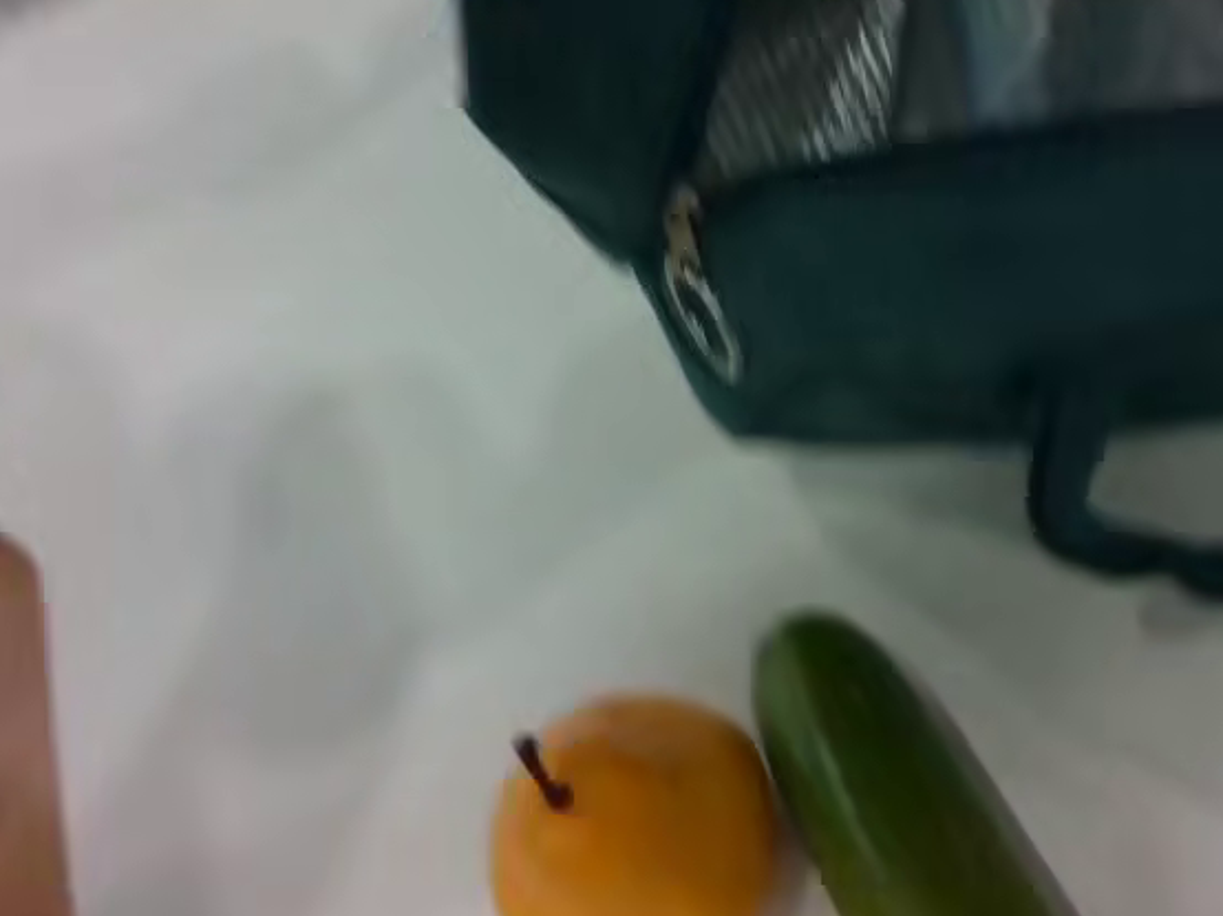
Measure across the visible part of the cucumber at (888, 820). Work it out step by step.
True size ≈ 5.2 cm
Edges: (816, 867), (980, 762)
Apparent size = √((980 - 816)² + (867 - 762)²) = 195 px
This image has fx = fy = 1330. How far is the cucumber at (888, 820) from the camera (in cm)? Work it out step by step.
Distance = focal length · true size / apparent size = 1330 · 5.2 / 195 = 35.5 cm
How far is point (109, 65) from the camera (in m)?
0.73
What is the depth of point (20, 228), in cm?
64.2
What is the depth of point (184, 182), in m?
0.63
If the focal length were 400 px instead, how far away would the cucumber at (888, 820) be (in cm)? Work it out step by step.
Distance = focal length · true size / apparent size = 400 · 5.2 / 195 = 10.7 cm
